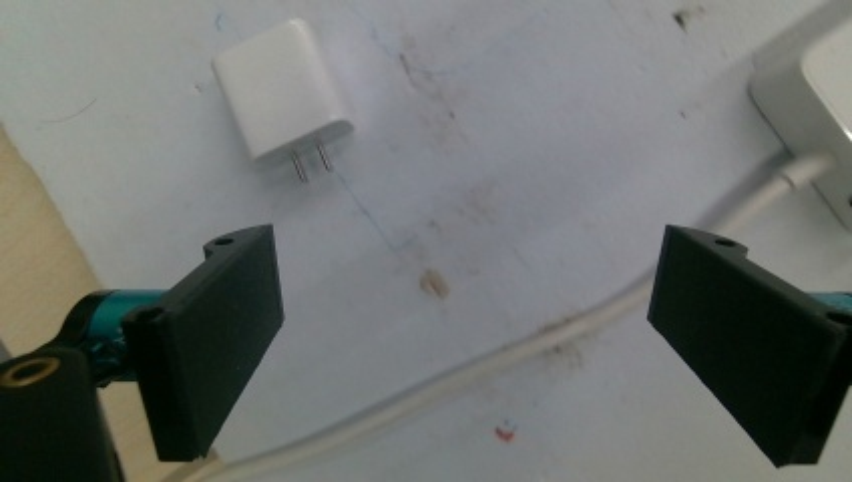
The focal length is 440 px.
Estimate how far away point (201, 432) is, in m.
0.07
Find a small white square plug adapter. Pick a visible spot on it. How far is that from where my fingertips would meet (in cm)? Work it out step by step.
Where the fingertips would meet: at (463, 270), depth ~ 11.4 cm
Small white square plug adapter: at (282, 89), depth ~ 18.5 cm
Ahead = object depth - fingertip depth = 18.5 - 11.4 = 7.1 cm
Right of the fingertips ~ -7.1 cm
Down from the fingertips ~ -7.2 cm
Distance = sqrt(ahead**2 + right**2 + down**2) = sqrt(7.1**2 + (-7.1)**2 + (-7.2)**2) = 12.4 cm
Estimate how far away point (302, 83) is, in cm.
18.4
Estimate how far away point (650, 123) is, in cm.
19.9
